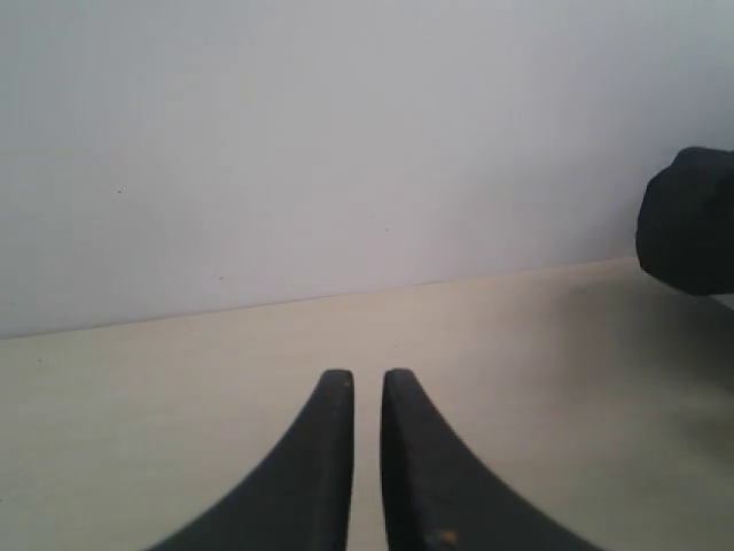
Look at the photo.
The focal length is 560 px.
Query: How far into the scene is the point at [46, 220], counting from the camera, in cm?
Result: That's 66.4 cm.
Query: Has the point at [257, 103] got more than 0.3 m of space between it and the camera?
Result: Yes
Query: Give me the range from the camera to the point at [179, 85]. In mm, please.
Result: 620 mm from the camera.
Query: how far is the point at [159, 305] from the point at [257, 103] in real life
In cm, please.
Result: Best guess: 28.4 cm.
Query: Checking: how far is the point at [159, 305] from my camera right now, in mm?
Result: It's roughly 718 mm from the lens.
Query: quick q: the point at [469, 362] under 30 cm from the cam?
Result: No
